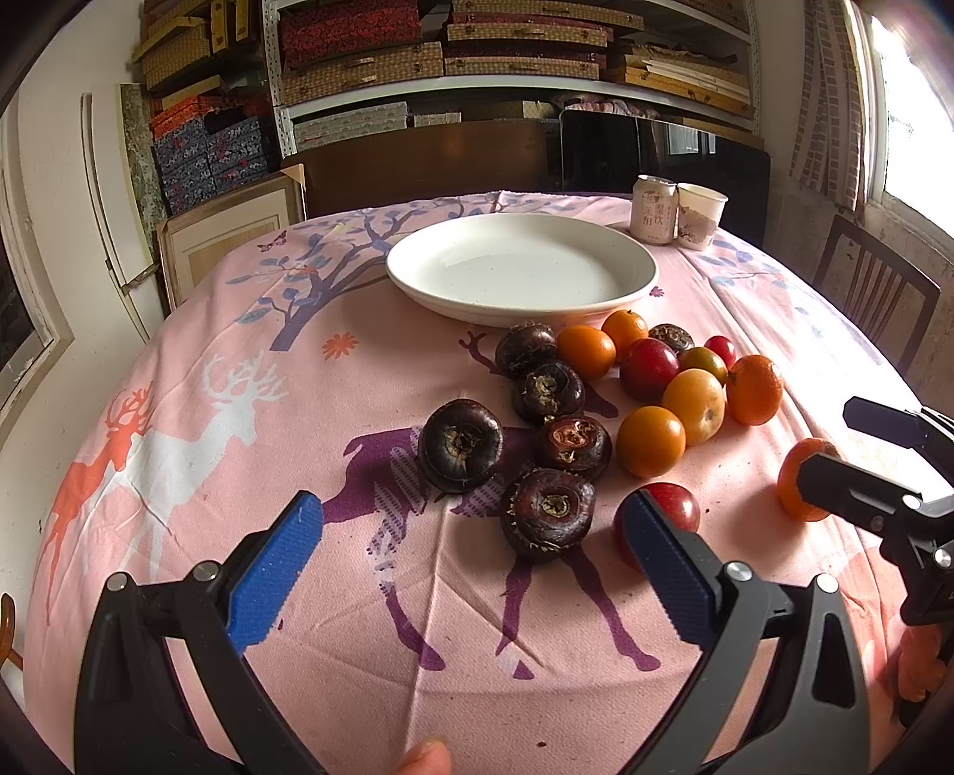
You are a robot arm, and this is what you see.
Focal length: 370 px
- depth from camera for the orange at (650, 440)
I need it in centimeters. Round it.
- 16 centimeters
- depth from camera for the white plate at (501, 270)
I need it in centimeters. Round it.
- 36 centimeters
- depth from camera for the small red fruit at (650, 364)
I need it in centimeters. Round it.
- 20 centimeters
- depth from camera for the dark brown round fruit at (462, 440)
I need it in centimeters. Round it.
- 18 centimeters
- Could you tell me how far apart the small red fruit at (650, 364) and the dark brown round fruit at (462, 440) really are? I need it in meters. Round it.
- 0.12 meters
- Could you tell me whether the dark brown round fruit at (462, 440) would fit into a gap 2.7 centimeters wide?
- nope
